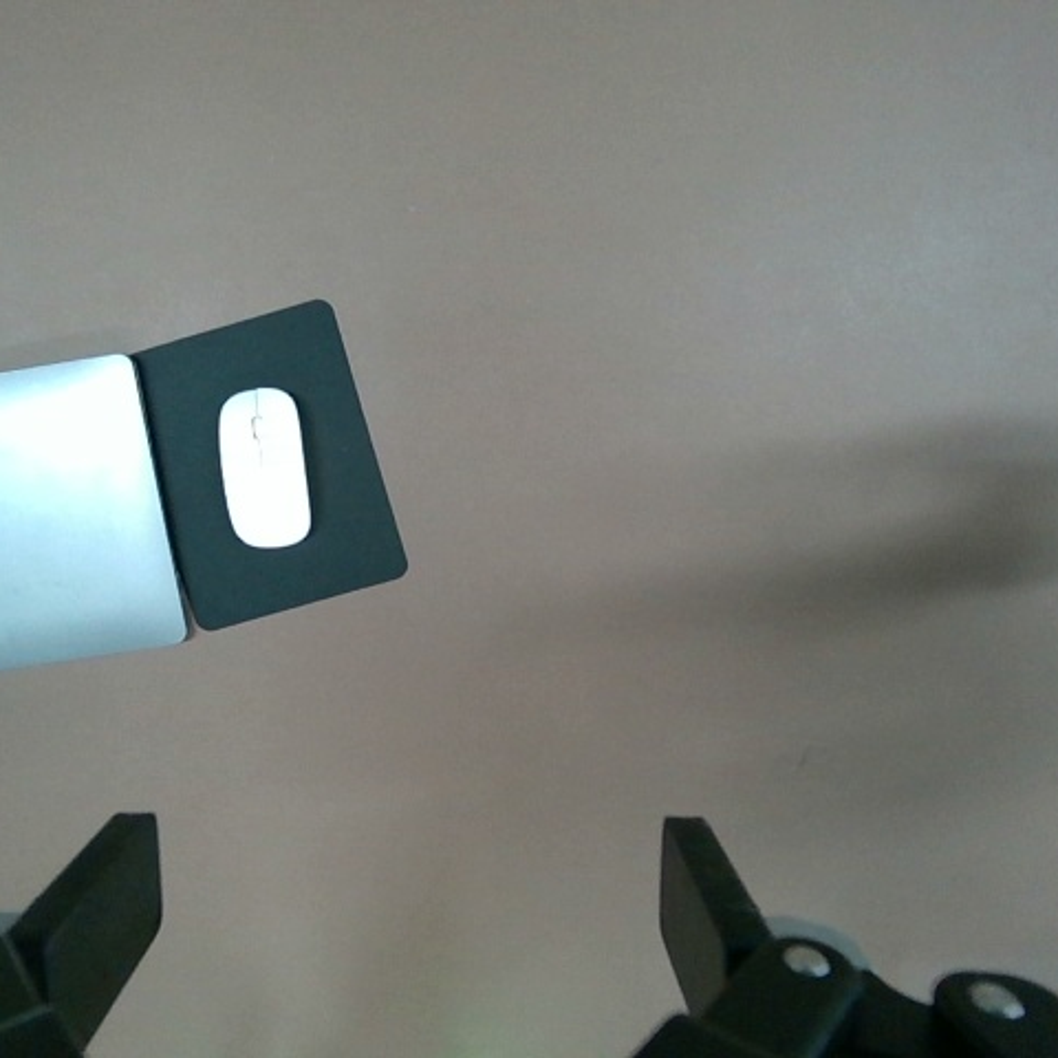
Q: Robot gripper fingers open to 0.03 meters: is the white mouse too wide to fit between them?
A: yes
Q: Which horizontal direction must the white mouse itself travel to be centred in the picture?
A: right
